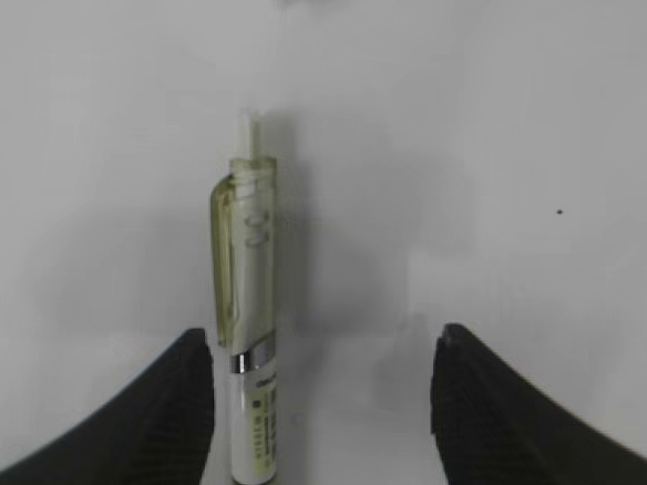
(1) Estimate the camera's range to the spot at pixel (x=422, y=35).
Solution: Its depth is about 12.3 cm.
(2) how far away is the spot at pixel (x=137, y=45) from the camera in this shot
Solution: Approximately 12.3 cm.
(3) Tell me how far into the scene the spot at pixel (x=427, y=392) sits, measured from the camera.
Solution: About 14.7 cm from the camera.
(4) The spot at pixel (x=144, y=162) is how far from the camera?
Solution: 13.0 cm, roughly.
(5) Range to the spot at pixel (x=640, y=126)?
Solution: Approximately 12.9 cm.
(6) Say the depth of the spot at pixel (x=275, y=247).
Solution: 13.5 cm or so.
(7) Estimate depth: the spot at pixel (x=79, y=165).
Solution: The camera is 13.0 cm from the spot at pixel (x=79, y=165).
